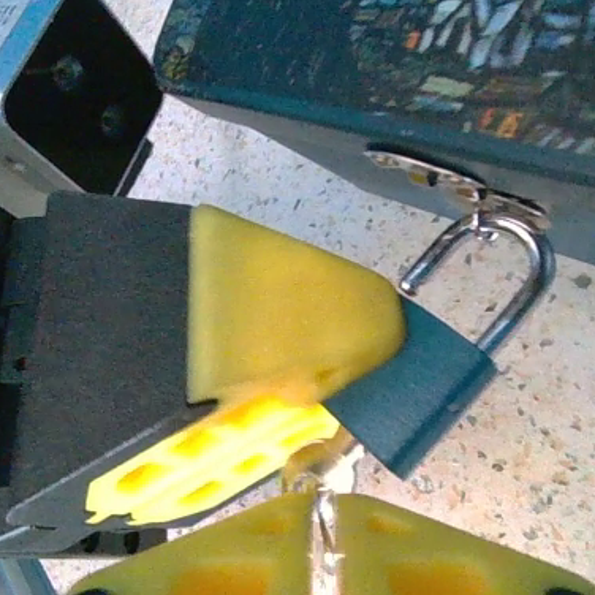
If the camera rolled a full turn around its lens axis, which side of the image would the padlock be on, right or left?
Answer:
Right
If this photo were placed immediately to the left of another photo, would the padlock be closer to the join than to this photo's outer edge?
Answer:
Yes
